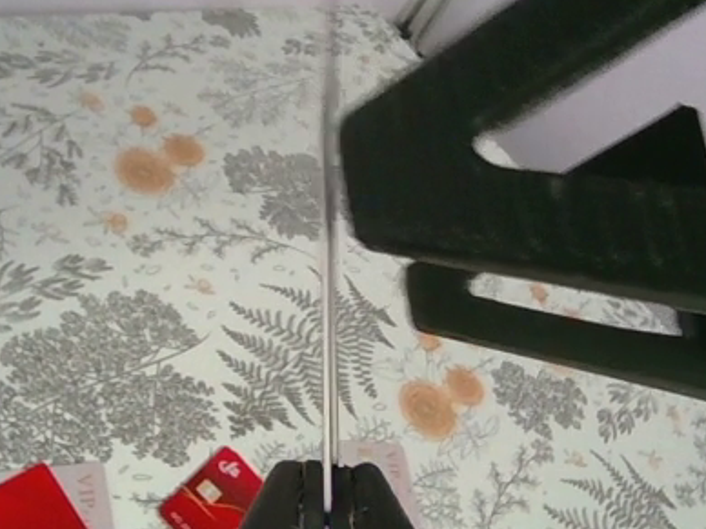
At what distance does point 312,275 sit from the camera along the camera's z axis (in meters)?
0.528

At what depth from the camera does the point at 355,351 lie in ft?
1.654

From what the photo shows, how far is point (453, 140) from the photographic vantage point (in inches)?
3.24

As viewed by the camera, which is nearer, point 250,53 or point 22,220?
point 22,220

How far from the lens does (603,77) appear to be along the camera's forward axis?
29.28 inches

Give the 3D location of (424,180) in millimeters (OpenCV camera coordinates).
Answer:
(7, -9, 83)

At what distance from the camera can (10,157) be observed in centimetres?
46.3

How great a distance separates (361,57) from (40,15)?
29.9 centimetres

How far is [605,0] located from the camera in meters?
0.079

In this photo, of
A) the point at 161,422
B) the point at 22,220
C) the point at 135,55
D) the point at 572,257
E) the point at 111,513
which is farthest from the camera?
the point at 135,55

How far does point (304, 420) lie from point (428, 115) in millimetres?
384

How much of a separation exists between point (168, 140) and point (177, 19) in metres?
0.152

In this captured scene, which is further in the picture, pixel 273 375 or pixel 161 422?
pixel 273 375

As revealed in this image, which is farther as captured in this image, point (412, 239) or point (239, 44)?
point (239, 44)

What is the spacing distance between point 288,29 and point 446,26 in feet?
0.702

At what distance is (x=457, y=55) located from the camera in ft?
0.274

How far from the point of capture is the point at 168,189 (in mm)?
512

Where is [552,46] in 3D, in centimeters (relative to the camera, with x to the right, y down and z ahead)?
(2.0, -2.2, 8.0)

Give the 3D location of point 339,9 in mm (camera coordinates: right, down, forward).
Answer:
(-14, -254, 771)

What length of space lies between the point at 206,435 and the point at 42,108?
24.5 cm

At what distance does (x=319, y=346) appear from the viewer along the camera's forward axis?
49.2cm

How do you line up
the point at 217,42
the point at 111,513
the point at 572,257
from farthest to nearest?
1. the point at 217,42
2. the point at 111,513
3. the point at 572,257

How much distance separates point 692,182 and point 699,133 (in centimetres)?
1.2
